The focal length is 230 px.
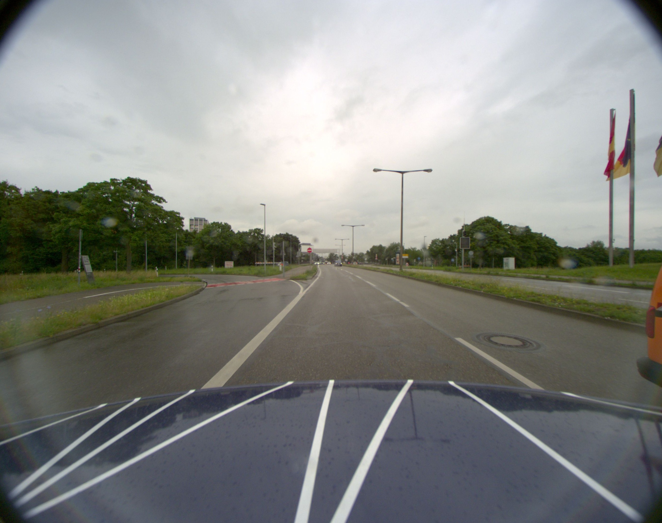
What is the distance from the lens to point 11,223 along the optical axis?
2319cm

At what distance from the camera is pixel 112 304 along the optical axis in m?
7.99

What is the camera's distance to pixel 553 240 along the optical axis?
7252cm

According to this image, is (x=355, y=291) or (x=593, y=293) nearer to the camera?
(x=593, y=293)

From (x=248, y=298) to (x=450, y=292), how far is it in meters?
9.22

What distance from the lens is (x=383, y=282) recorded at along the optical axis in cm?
1547

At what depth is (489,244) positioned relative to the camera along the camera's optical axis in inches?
2001

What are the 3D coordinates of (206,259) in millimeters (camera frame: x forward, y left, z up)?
(69801, 37746, 1257)

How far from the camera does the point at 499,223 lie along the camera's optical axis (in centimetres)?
5301

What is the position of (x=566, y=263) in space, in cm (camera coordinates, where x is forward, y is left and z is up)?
(303, -305, 1)

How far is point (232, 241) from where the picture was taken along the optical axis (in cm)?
6108

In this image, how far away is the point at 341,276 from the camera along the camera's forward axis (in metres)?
22.6

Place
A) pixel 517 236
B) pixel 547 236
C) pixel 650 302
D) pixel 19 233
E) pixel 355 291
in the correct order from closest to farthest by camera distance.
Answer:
pixel 650 302
pixel 355 291
pixel 19 233
pixel 517 236
pixel 547 236

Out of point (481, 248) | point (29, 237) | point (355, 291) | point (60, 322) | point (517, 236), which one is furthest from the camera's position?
point (517, 236)

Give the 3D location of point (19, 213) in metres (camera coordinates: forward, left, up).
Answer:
(24.20, 32.55, 5.28)

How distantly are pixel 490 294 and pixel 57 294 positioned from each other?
61.2ft

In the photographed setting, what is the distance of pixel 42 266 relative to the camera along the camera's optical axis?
52810 millimetres

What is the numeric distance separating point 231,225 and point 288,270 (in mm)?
38119

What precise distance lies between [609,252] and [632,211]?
36.5 meters

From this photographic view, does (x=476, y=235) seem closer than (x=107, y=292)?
No

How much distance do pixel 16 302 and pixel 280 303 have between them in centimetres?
965

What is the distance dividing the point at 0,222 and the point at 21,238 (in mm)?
3367
